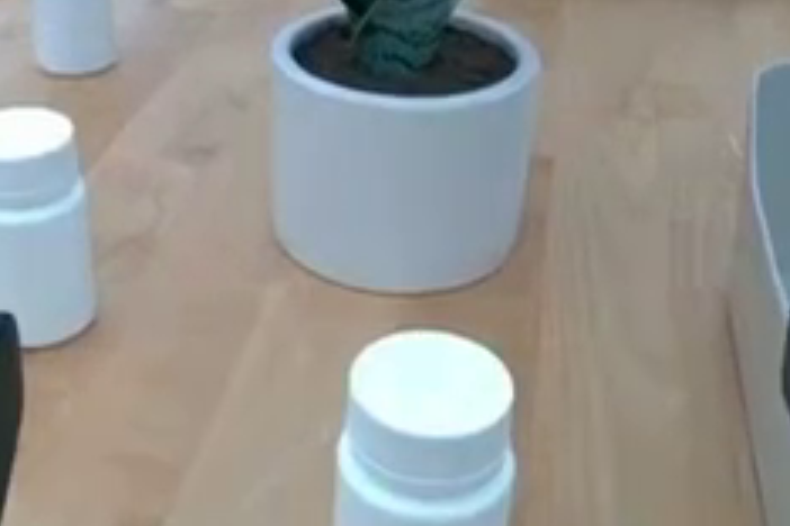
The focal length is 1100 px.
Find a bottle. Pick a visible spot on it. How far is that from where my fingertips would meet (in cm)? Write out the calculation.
Where the fingertips would meet: at (397, 340), depth ≈ 11.0 cm
Bottle: at (427, 440), depth ≈ 22.7 cm
Forward = object depth − fingertip depth = 22.7 − 11.0 = 11.7 cm
Right of the fingertips ≈ 1.7 cm
Down from the fingertips ≈ 4.1 cm
Straight-line distance = √(forward² + right² + down²) = √(11.7² + 1.7² + 4.1²) = 12.5 cm
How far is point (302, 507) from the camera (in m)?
0.301
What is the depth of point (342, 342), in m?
0.365
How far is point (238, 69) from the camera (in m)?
0.558
